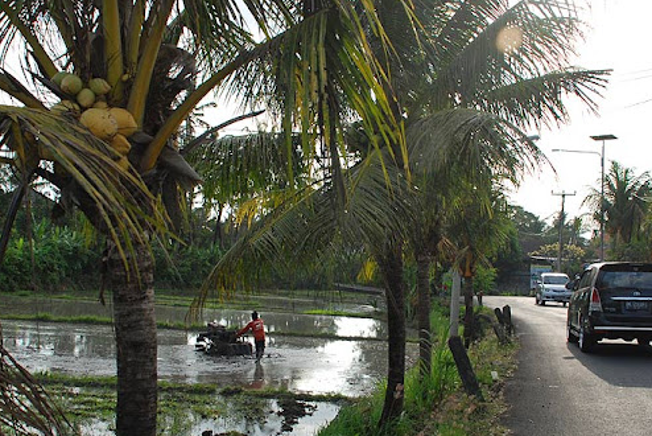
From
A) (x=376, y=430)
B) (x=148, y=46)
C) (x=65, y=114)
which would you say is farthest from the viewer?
(x=376, y=430)

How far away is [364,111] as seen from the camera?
366 centimetres

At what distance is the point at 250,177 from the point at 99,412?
523 centimetres

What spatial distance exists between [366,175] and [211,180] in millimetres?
1707

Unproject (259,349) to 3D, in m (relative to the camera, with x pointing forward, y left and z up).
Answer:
(18.64, 1.65, -3.25)

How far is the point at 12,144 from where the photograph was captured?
121 inches

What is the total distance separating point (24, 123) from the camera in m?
2.94

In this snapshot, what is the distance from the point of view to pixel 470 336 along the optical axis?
741 inches

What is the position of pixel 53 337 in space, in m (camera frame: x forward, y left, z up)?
(21.51, 7.76, -3.40)

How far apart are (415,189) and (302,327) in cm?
2120

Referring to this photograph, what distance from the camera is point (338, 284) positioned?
8281 mm

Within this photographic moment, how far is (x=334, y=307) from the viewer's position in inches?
1568

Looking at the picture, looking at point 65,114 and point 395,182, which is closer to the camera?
point 65,114

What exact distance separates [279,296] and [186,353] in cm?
2556

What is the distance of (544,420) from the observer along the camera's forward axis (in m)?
8.75

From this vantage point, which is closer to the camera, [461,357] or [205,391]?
[461,357]

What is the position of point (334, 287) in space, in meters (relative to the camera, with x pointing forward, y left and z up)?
(8.05, -0.09, -0.74)

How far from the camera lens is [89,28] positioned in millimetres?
4535

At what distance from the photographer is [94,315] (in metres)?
28.0

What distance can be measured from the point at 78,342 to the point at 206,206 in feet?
45.3

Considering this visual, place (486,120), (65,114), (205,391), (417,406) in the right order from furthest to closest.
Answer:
(205,391)
(417,406)
(486,120)
(65,114)

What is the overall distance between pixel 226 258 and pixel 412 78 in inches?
125

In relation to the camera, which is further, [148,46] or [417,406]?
[417,406]
